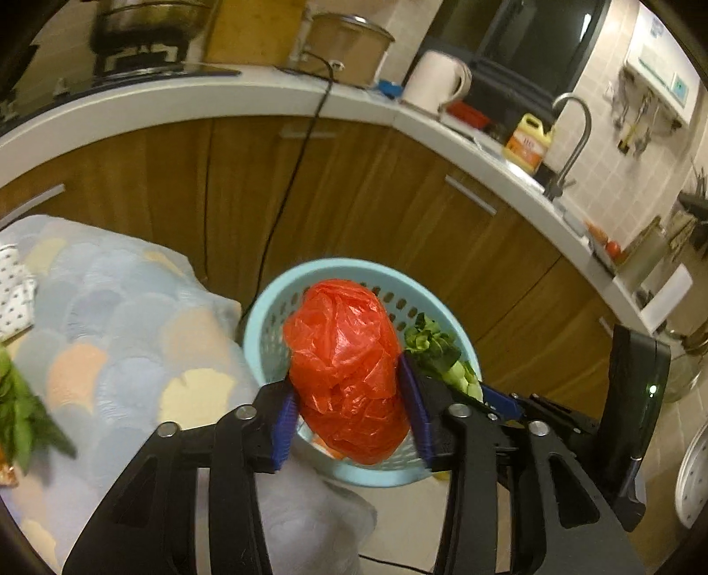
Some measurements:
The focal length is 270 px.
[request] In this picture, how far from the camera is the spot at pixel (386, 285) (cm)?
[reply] Estimated at 37.1 centimetres.
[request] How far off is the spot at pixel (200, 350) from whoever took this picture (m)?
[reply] Approximately 0.152 metres.
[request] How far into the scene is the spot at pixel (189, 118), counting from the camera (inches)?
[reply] Looks like 9.9 inches.
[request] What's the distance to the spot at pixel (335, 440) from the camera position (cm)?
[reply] The camera is 10.2 centimetres from the spot at pixel (335, 440).
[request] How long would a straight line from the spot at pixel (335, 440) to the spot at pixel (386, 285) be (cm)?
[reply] I'd say 28.4 centimetres.
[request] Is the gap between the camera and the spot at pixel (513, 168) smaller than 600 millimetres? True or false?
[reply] false
